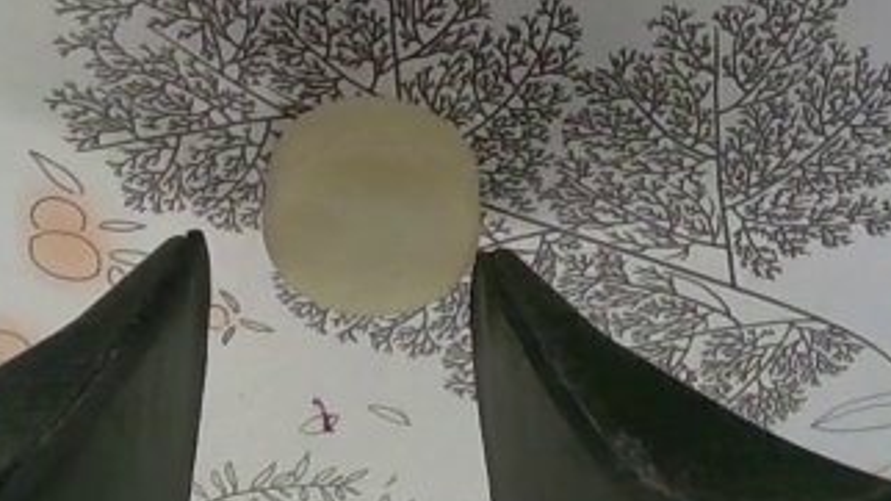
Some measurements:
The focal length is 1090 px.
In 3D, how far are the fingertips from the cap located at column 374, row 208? 14 millimeters
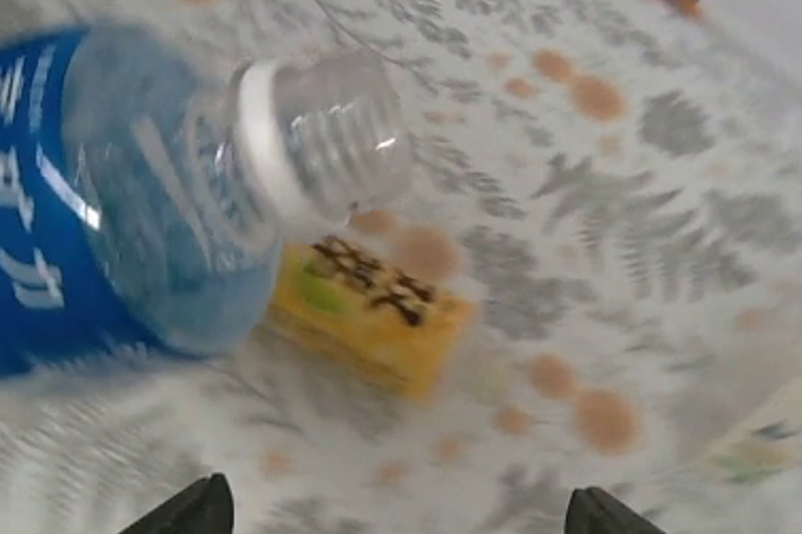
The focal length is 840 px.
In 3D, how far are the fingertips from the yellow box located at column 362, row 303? 281 millimeters
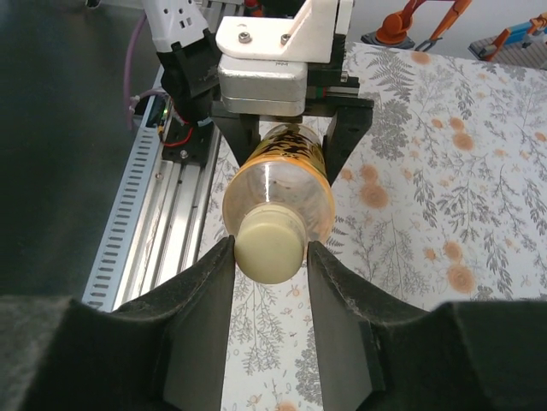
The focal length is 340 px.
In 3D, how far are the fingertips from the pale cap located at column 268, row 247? 9 millimeters
